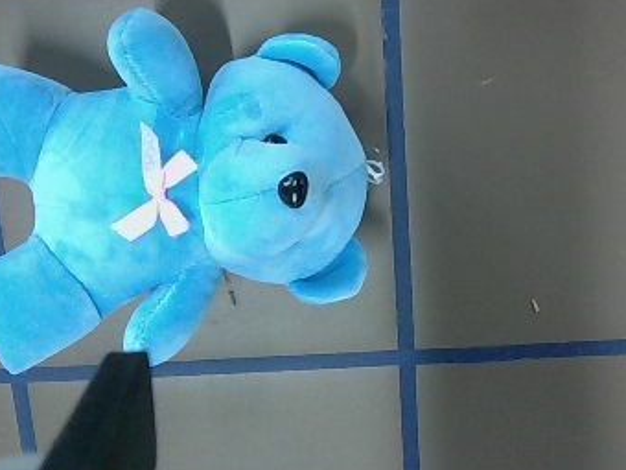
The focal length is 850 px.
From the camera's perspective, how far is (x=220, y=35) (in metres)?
0.464

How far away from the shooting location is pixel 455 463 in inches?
20.55

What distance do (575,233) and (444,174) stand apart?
3.23 inches

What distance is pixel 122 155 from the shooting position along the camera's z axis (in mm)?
429

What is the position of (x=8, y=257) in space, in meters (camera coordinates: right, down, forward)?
(-0.155, 0.011, 0.443)

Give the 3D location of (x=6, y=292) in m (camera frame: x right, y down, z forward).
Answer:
(-0.153, 0.028, 0.435)

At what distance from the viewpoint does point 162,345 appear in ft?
1.441

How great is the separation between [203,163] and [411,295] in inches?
5.94

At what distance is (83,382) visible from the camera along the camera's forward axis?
0.524 meters

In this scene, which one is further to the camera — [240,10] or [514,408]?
[514,408]

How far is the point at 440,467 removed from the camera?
523 millimetres

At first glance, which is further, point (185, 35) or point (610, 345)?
point (610, 345)

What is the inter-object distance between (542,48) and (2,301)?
0.311 m

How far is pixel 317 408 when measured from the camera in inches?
20.39

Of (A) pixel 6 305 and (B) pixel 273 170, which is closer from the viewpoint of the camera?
(B) pixel 273 170

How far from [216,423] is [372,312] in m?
0.117

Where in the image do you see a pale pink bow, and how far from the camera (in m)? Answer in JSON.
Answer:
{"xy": [148, 181], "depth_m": 0.426}

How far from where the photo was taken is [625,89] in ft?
1.506
